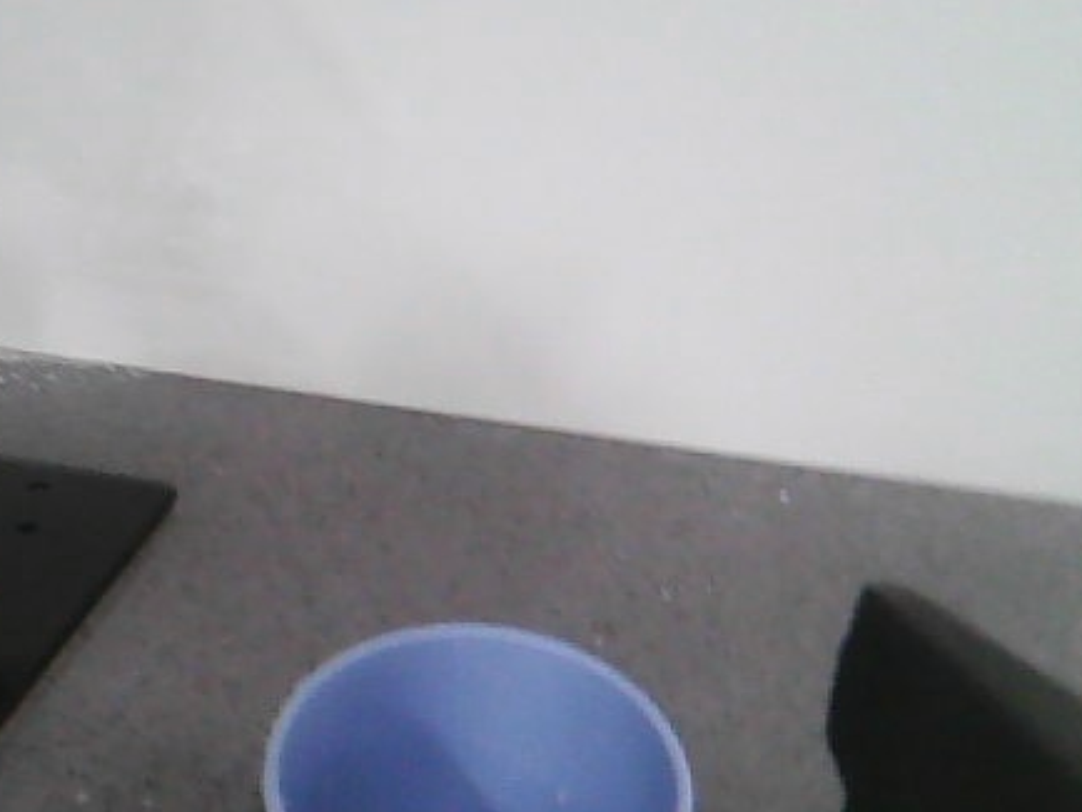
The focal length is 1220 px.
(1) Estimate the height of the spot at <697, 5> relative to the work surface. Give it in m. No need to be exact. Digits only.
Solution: 0.20
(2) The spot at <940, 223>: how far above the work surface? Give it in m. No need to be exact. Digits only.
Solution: 0.12
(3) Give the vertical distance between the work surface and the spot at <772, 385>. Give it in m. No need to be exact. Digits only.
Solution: 0.04
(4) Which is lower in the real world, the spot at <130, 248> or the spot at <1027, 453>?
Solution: spot at <1027, 453>
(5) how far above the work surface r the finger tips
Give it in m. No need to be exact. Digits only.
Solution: 0.21
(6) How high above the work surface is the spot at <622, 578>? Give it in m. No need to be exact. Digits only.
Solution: 0.00
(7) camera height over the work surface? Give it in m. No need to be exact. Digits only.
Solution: 0.29
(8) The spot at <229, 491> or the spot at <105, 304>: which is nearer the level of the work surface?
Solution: spot at <229, 491>
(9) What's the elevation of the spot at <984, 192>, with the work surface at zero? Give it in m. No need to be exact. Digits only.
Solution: 0.13
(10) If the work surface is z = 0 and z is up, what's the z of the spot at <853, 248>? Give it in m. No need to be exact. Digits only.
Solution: 0.10
